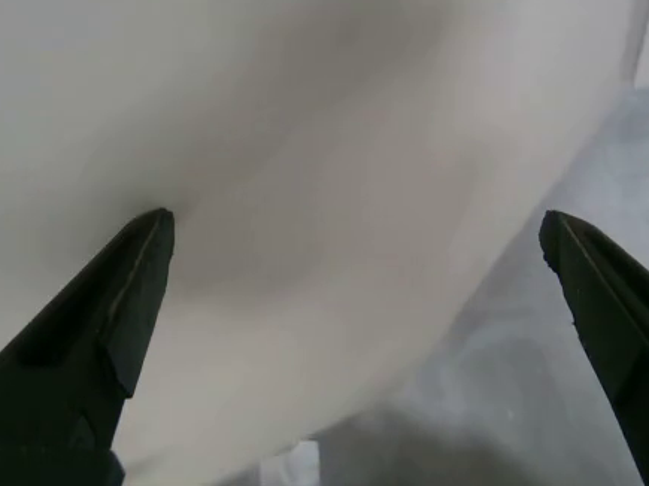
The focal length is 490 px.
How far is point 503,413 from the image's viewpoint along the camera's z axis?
24.46 inches

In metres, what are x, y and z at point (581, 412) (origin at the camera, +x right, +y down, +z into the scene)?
(0.305, 0.201, 0.580)

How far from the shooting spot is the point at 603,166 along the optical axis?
596mm

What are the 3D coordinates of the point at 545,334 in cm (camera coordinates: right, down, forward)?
(27.5, 11.4, 60.7)

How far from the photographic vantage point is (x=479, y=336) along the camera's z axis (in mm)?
644

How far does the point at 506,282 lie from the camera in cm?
62.8

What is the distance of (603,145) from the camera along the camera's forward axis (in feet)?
1.976

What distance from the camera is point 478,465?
2.062 ft

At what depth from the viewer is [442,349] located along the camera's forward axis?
66.5cm

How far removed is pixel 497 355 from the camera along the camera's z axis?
0.631 meters

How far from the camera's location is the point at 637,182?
0.578 m
